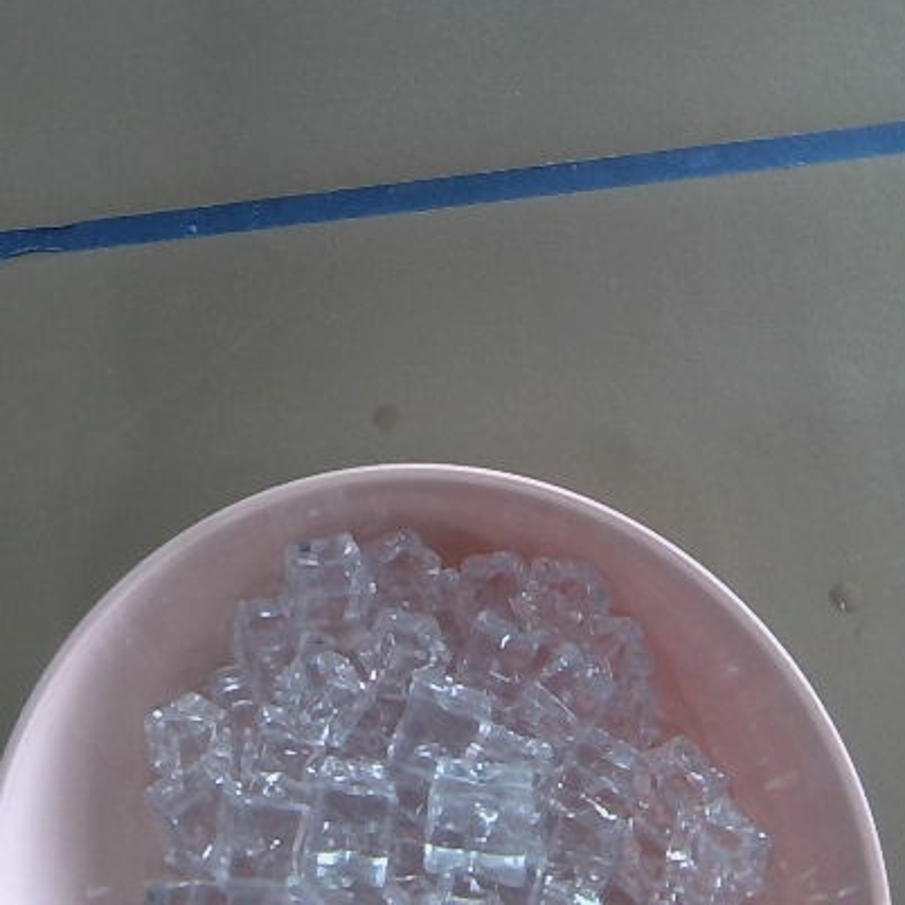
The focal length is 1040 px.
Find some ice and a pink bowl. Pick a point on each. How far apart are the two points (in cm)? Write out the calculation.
Ice: pixel (482, 816), depth: about 27.8 cm
Pink bowl: pixel (68, 825), depth: about 26.6 cm
Difference in the image plane: about 10.7 cm
Depth difference = 27.8 - 26.6 = 1.2 cm
Straight-line distance = sqrt(difference in the image plane^2 + depth difference^2) = sqrt(10.7^2 + 1.2^2) = 10.8 cm
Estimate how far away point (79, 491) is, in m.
0.346
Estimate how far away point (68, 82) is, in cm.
36.1
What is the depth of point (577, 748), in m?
0.284
